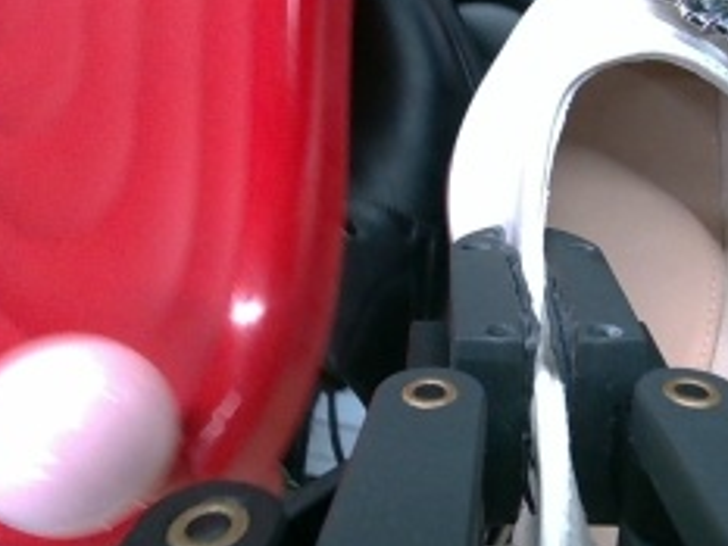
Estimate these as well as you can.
### Please give distance of the point at x=42, y=507 from the point at x=723, y=291. I need it in meters.
0.147 m.

### which is nearer, the point at x=617, y=42 or the point at x=723, y=291
The point at x=617, y=42.

### Any idea how far the point at x=588, y=316 is from the point at x=364, y=341? I need it in meters.
0.196 m.

### Work out how far the point at x=588, y=316 is from the camera's viewpoint. I need it in meters.
0.083 m.

### Please report the distance between the lens and the point at x=417, y=126. I need it in meters.
0.277 m.

### What's the 3D distance the point at x=417, y=126 to the point at x=638, y=366? I need it in meters.
0.213 m.

### Which is at a greater distance from the camera, the point at x=42, y=507 or the point at x=364, y=341?
The point at x=364, y=341.

### Camera distance of the point at x=638, y=366? I need it in meters.
0.077 m.

